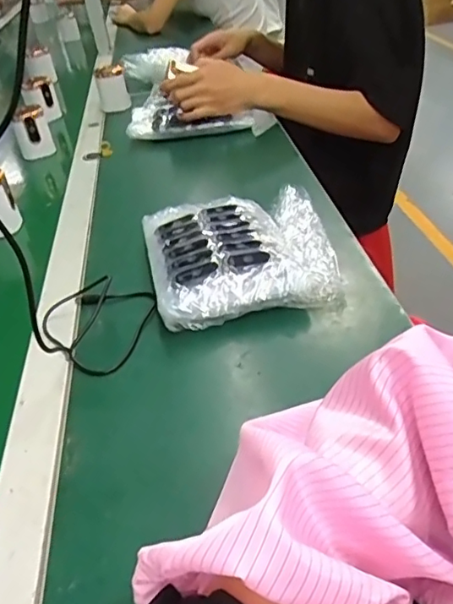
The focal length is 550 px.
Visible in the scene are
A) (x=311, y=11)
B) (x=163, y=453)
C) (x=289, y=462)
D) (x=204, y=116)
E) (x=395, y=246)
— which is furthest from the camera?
(x=395, y=246)

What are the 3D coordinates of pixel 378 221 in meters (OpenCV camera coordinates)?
(0.344, -0.181, 1.249)

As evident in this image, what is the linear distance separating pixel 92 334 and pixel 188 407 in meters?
0.133

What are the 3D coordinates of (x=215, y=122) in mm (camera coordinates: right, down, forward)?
(-18, -285, 889)

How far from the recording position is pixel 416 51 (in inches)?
38.05

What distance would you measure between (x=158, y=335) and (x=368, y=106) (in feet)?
2.049

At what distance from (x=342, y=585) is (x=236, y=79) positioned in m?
0.806

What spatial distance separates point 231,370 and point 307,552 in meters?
0.250

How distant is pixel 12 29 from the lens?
2.338 m

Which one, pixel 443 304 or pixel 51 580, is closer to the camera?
pixel 51 580

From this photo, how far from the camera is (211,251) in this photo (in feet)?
1.734

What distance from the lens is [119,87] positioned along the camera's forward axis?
3.434ft

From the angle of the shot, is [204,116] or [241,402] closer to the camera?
[241,402]

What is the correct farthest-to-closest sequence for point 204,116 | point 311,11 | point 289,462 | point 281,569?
point 311,11 → point 204,116 → point 289,462 → point 281,569

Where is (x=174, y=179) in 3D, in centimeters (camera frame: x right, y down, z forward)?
(-7.8, -18.5, 84.2)

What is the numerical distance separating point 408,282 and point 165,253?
54.55 inches

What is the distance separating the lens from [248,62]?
3.818 feet

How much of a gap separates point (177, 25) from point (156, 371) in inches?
67.78

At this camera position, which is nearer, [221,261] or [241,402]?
[241,402]

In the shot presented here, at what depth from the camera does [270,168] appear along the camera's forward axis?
2.694 feet

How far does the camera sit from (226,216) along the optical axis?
0.587 meters

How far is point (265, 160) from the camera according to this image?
0.843 m

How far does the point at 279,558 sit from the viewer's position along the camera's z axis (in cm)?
21.9
